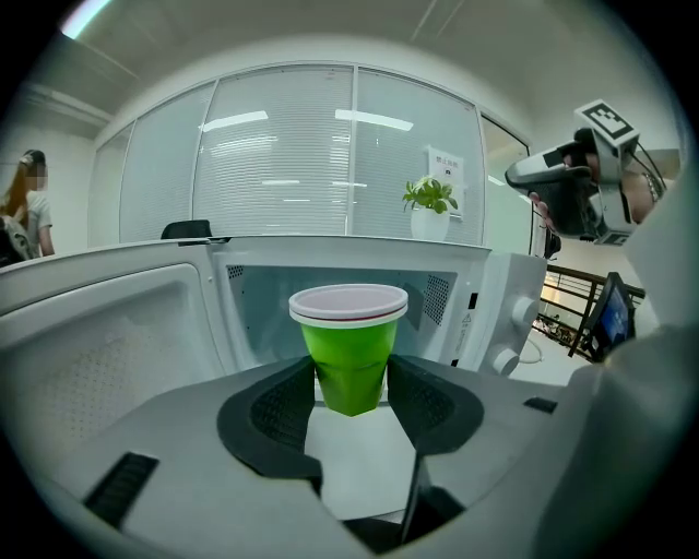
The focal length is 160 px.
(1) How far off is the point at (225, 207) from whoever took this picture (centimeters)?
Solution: Depth: 91.2 cm.
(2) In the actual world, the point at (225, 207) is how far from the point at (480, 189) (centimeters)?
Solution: Roughly 194.3 cm in a straight line.
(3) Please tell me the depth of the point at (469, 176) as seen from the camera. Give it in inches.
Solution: Looks like 41.0 in.
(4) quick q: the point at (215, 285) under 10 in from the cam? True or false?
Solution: true
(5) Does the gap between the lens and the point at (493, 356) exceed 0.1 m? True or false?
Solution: true
